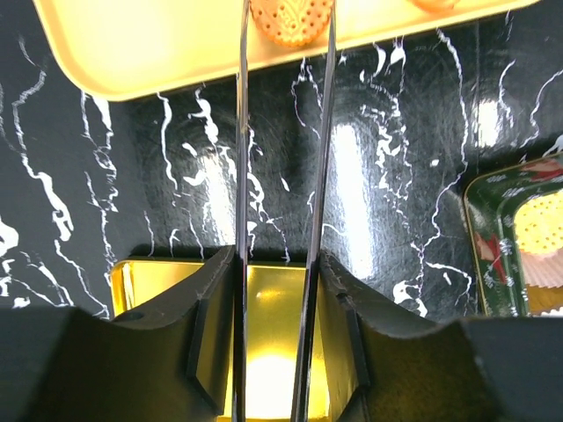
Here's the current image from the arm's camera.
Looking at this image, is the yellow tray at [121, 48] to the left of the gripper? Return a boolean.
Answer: true
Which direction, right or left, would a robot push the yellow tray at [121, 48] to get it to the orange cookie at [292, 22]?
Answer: right
